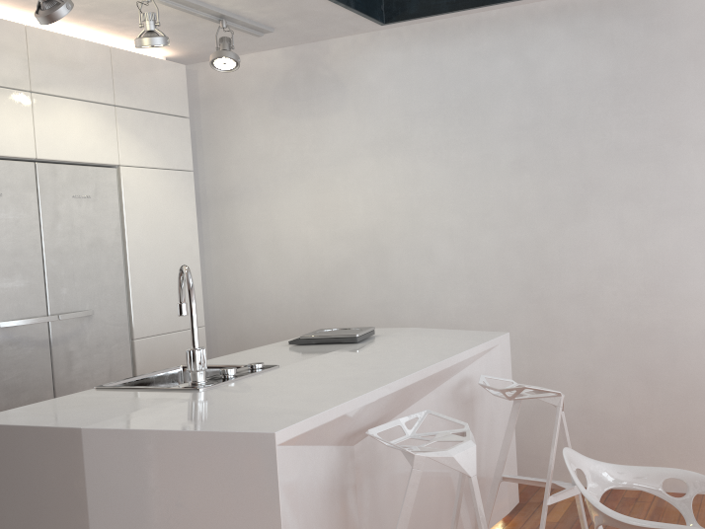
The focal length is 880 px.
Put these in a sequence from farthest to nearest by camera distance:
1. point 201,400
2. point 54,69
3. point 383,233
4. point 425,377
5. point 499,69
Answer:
point 383,233
point 499,69
point 54,69
point 425,377
point 201,400

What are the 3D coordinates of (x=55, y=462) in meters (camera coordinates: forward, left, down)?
(2.34, 0.79, 0.53)

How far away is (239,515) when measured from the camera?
2.24 metres

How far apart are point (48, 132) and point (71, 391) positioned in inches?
48.6

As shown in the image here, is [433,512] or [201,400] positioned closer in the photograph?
[201,400]

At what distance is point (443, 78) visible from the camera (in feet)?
15.5

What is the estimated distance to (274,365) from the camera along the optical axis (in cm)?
321

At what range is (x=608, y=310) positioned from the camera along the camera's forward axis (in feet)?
14.4

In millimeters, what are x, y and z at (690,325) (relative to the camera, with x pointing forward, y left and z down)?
(4228, -1646, 296)

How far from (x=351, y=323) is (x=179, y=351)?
99cm

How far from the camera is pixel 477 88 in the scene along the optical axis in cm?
465

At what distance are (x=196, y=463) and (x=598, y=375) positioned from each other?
2742 mm

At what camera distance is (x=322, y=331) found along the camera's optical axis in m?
4.06

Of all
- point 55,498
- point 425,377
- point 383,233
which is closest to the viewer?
point 55,498

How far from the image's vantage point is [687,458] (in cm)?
426

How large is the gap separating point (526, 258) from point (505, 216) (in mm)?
247

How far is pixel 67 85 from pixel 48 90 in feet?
0.43

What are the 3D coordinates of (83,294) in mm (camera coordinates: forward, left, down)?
(4327, 1323, 149)

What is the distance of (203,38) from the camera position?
4.83 metres

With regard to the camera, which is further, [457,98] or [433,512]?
[457,98]

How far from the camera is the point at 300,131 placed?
5.13 meters

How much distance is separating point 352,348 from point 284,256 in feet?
5.48

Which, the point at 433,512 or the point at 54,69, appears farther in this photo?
the point at 54,69
